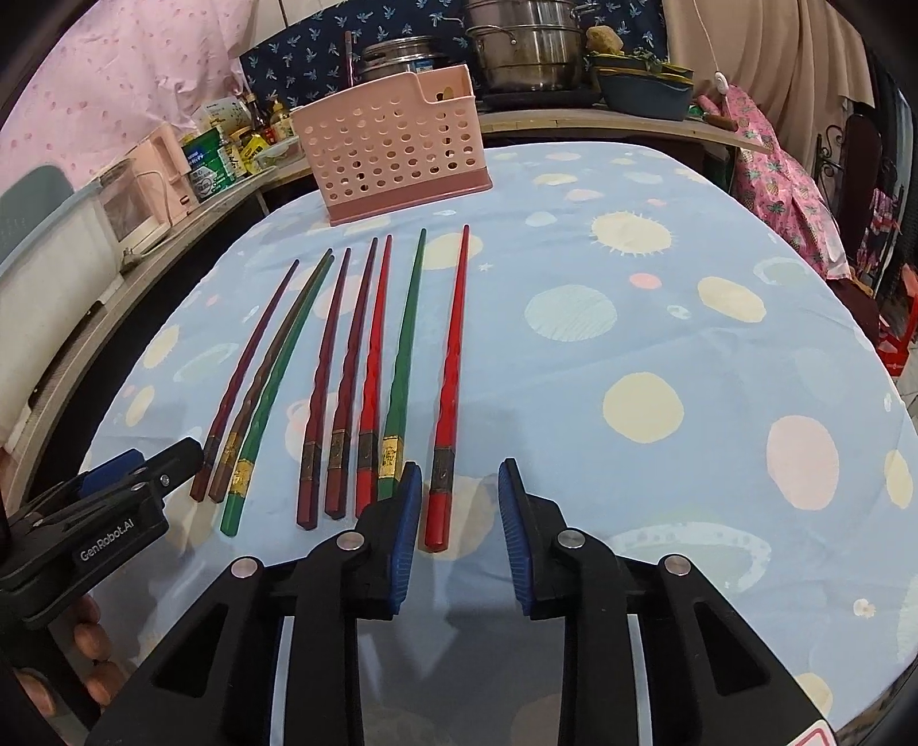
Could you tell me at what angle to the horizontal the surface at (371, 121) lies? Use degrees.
About 90°.

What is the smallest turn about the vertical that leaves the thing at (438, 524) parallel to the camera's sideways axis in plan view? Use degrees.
About 84°.

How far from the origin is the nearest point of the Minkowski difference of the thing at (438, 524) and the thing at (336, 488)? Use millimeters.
About 35 mm.

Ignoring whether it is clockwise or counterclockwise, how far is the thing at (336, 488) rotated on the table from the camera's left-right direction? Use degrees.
About 87°.

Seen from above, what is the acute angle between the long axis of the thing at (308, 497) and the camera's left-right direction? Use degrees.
About 90°.

